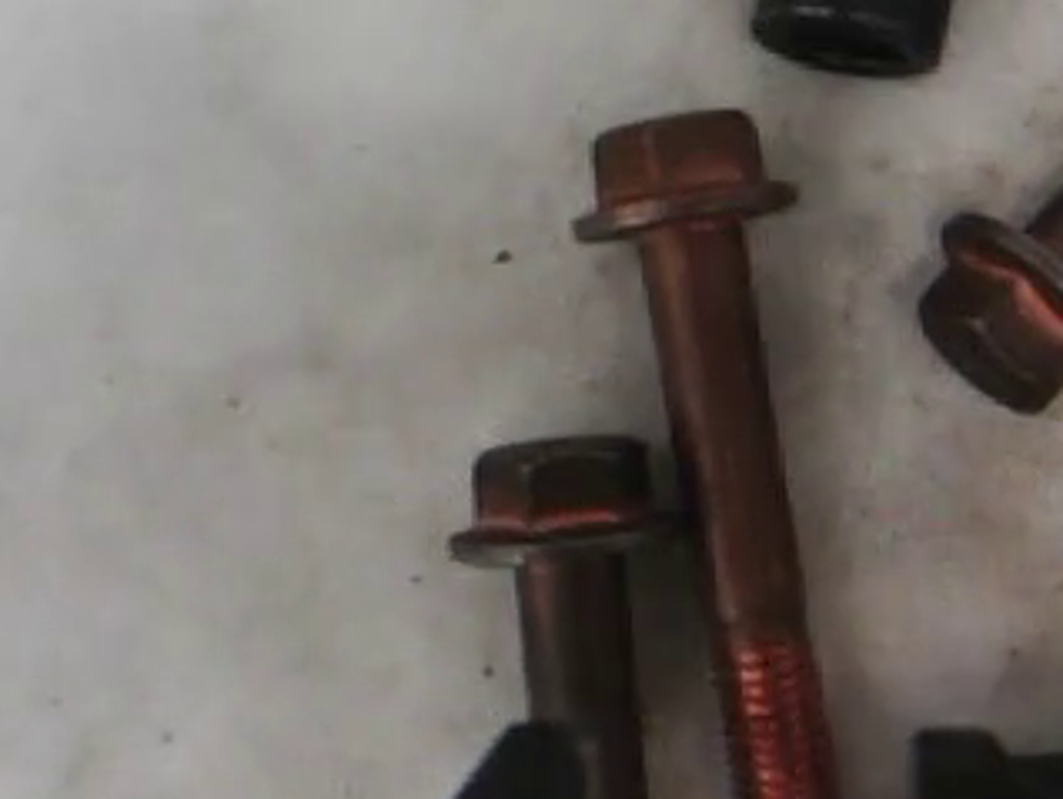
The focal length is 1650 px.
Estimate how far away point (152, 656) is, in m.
0.150
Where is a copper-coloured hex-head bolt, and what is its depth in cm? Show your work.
Pixel: (683, 182)
Edges: (676, 117), (736, 790)
Size in the image = sqrt((736 - 676)**2 + (790 - 117)**2) = 676 px
Physical size ~ 6.0 cm
Depth = focal length * physical size / size in the image = 1650 * 6.0 / 676 = 14.6 cm
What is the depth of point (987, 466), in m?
0.154
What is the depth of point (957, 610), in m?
0.153
